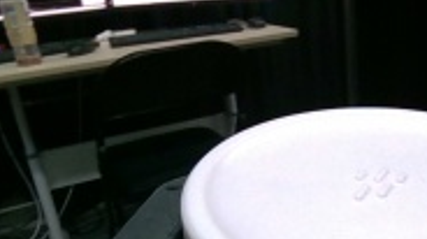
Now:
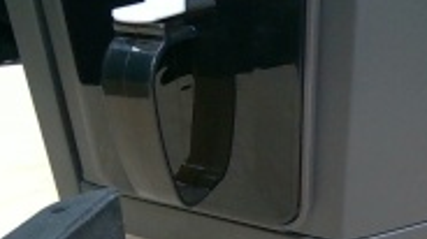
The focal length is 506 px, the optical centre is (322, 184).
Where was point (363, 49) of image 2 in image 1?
out of view
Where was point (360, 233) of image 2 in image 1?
out of view
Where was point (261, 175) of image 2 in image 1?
out of view
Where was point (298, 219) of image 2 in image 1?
out of view
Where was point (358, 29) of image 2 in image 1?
out of view
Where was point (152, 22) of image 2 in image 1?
out of view
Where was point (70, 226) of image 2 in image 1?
on the gripper
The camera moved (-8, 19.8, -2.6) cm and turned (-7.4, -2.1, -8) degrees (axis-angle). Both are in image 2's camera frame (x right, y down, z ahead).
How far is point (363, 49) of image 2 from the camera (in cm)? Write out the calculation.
Same point in image 1: out of view, so can't triangulate
Depth by eye ≈ 11.8 cm
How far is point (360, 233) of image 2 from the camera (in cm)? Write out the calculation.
Same point in image 1: out of view, so can't triangulate
Depth by eye ≈ 14.4 cm
